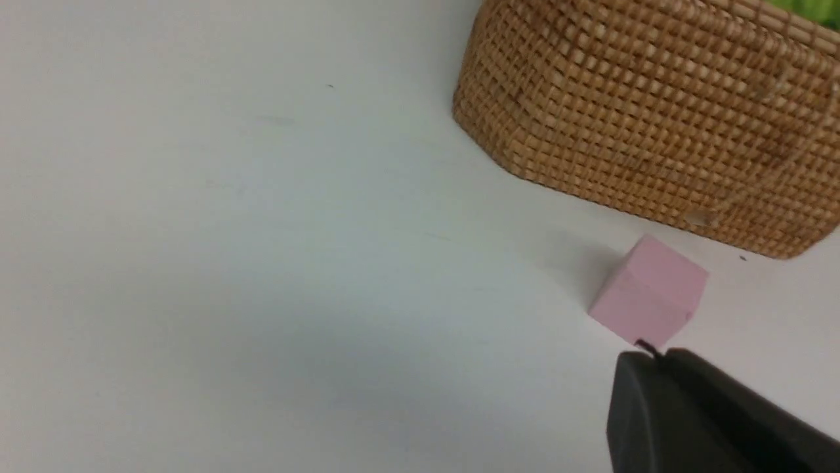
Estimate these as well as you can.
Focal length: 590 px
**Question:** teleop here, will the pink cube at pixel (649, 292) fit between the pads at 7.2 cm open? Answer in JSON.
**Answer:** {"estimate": true}

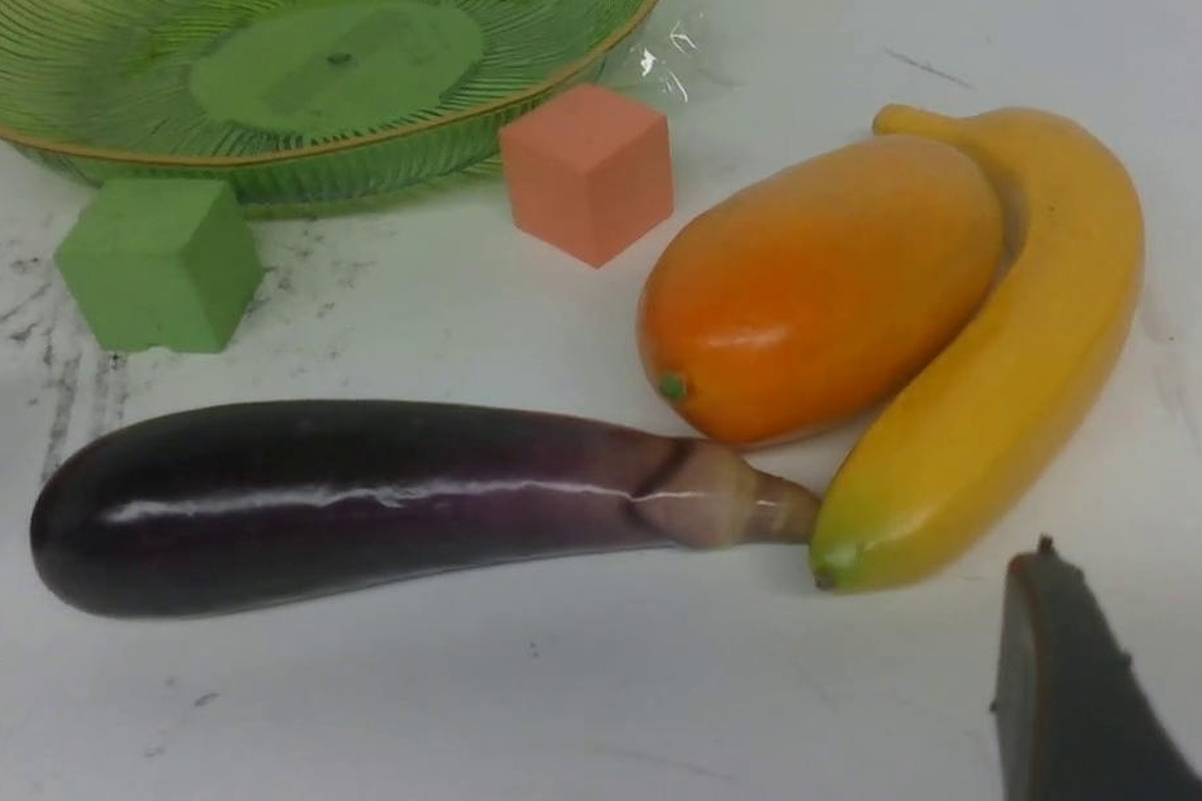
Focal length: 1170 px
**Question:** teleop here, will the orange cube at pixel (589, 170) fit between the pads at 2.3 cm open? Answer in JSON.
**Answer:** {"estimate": false}

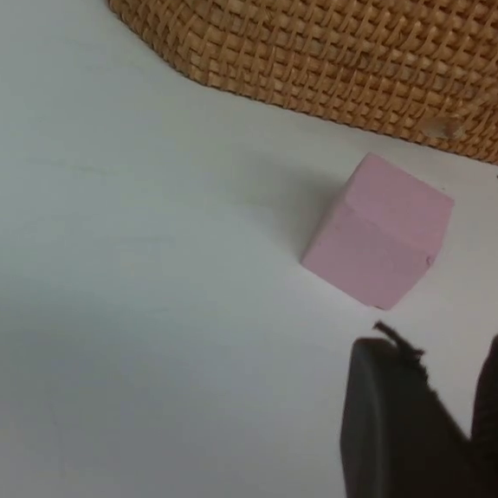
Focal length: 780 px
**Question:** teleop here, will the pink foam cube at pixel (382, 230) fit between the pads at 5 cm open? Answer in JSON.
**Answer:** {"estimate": true}

